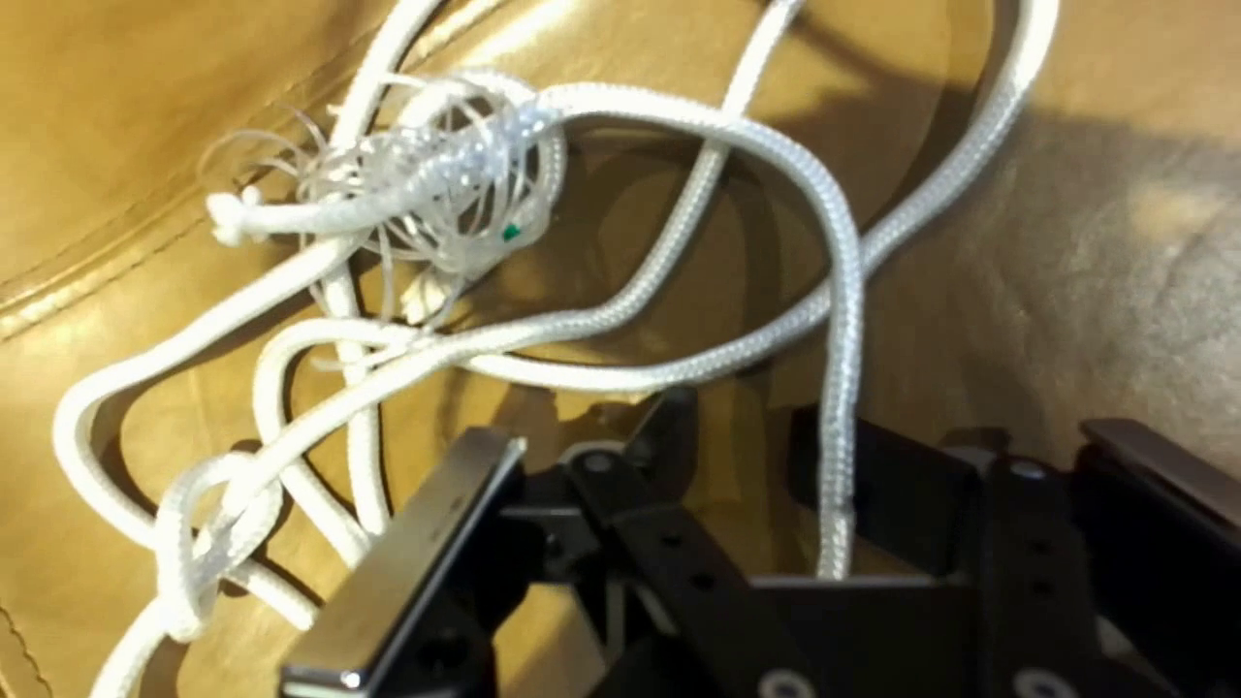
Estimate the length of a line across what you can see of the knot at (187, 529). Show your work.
Physical size ~ 2.1 cm
Edge pixels: (158, 510), (238, 564)
Size in the image = sqrt((238 - 158)**2 + (564 - 510)**2) = 97 px
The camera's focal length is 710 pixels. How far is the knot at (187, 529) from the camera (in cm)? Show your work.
Depth = focal length * physical size / size in the image = 710 * 2.1 / 97 = 15.4 cm
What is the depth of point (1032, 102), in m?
0.148
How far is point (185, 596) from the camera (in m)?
0.154
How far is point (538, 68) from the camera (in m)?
0.157
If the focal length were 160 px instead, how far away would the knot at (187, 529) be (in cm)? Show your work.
Depth = focal length * physical size / size in the image = 160 * 2.1 / 97 = 3.5 cm
